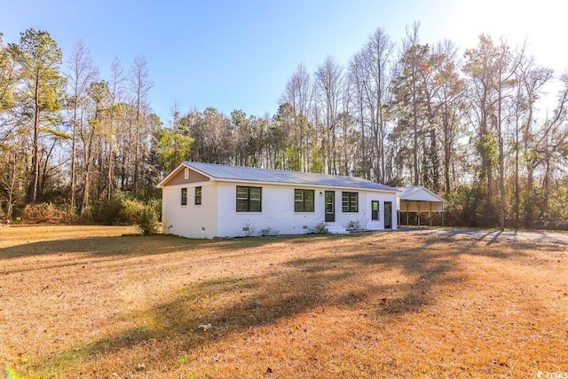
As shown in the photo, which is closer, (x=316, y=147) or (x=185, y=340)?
(x=185, y=340)

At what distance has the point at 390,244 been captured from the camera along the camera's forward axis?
43.6ft

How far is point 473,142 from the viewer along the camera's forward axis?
30.1 meters

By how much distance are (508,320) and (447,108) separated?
105ft

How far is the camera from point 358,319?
4.55 metres

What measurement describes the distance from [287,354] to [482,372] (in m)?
1.83

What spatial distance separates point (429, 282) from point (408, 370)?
386cm

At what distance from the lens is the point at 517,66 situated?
28.2 metres

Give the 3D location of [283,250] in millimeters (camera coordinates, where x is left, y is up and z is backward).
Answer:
(15, -2056, -11289)

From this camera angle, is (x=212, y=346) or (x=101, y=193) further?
(x=101, y=193)

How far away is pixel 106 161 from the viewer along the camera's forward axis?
3219cm

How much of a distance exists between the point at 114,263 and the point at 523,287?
375 inches

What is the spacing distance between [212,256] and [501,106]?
29854 mm

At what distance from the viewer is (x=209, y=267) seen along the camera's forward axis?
8289mm

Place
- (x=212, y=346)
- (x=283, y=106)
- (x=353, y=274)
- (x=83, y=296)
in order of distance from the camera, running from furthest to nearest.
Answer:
1. (x=283, y=106)
2. (x=353, y=274)
3. (x=83, y=296)
4. (x=212, y=346)

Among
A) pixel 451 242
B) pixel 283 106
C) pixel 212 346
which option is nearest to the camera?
pixel 212 346

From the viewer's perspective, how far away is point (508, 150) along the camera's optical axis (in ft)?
91.9

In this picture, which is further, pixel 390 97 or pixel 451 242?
pixel 390 97

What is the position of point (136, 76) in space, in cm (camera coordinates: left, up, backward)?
(1400, 1068, -3186)

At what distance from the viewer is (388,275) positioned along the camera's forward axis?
723cm

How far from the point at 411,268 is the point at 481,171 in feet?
80.1

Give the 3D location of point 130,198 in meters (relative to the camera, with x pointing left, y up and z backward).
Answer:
(12.58, -0.72, -27.47)

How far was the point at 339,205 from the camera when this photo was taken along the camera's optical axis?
778 inches
